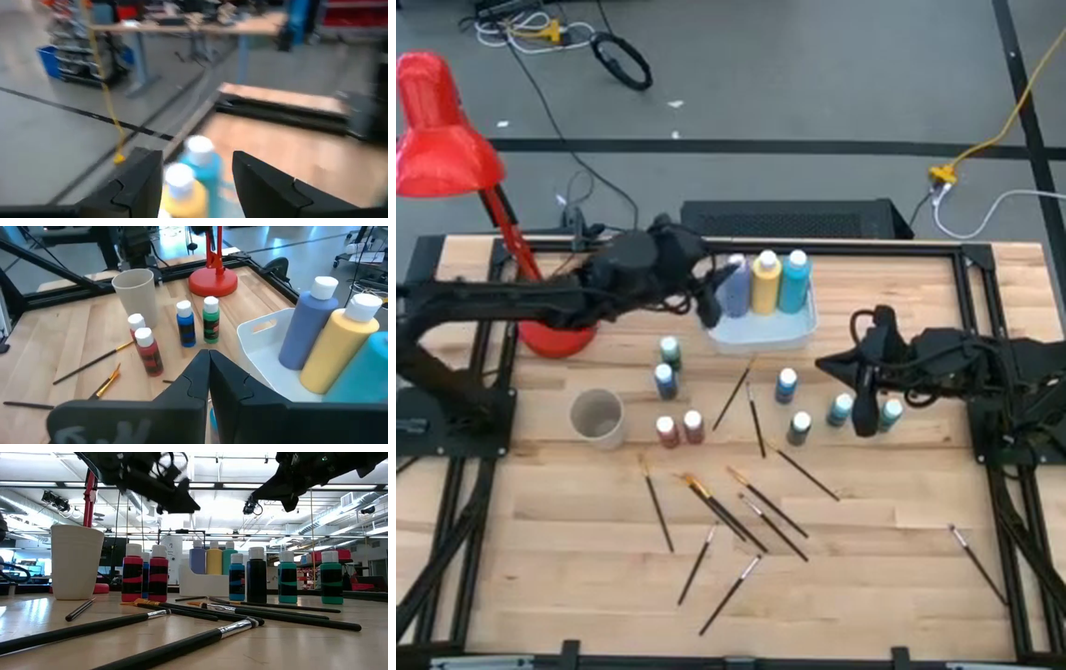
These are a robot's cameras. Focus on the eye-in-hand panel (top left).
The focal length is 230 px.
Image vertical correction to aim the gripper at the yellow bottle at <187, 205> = Down.
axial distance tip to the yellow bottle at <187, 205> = 0.08 m.
